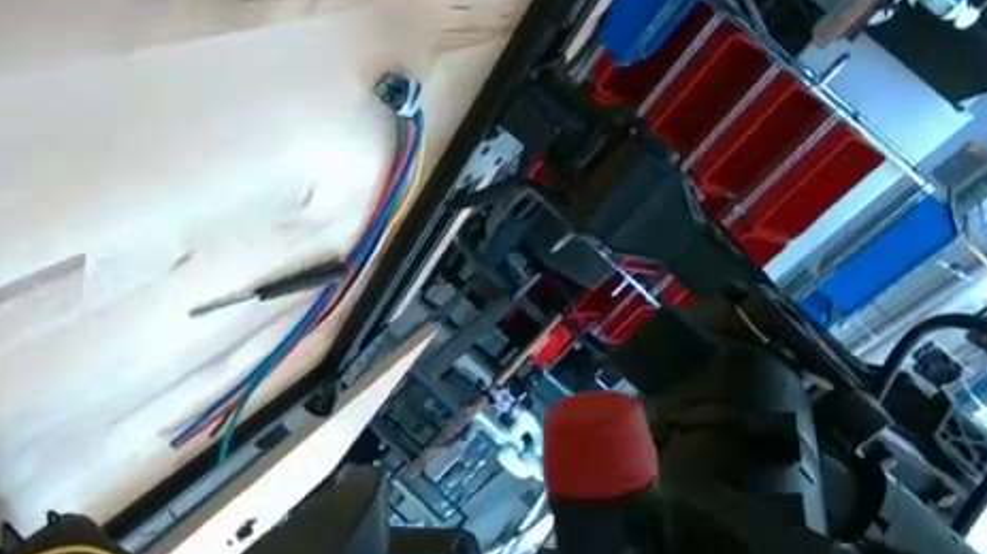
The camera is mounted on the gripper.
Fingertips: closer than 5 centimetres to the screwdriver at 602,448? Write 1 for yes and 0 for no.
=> 1
